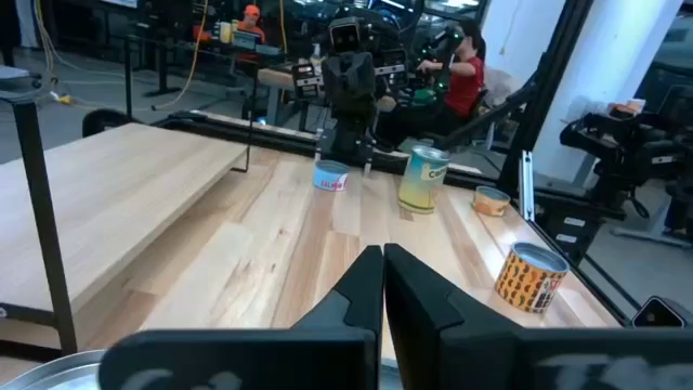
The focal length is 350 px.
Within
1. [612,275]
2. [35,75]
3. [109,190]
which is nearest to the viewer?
[109,190]

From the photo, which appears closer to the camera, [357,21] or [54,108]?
[357,21]

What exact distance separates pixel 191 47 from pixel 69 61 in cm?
136.1

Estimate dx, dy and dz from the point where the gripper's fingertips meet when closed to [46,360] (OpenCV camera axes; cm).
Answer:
(-21.8, 9.1, 12.8)

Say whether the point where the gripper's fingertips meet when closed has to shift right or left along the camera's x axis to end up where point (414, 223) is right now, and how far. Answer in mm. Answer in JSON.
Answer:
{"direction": "right", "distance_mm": 93}

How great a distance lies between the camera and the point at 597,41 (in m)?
3.19

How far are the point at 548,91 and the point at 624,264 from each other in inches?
100.88

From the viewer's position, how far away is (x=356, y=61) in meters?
0.53

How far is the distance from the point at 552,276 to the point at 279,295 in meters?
0.29

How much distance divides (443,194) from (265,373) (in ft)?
2.32

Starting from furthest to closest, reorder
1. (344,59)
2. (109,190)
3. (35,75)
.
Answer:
(35,75)
(344,59)
(109,190)

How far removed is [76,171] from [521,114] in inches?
30.11

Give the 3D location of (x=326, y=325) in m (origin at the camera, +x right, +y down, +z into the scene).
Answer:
(-0.004, 0.022, 0.060)

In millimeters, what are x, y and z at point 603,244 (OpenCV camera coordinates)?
(2076, 373, 2839)

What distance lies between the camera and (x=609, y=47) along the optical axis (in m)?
3.18

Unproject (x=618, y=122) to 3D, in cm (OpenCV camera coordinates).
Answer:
(55.6, -15.6, 71.7)

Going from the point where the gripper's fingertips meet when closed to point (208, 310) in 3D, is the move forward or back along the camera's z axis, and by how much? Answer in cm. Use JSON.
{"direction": "forward", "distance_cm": 20.0}

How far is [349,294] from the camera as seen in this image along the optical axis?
72 mm

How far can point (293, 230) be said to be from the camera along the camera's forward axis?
1.525 ft

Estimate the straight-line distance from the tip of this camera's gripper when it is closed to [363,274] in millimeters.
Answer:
29

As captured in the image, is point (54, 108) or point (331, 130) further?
point (54, 108)

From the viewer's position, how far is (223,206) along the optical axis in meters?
0.48

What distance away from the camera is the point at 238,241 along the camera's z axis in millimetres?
418

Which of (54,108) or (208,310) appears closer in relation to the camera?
(208,310)

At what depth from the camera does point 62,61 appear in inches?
134.51

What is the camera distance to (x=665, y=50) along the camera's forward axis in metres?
3.08
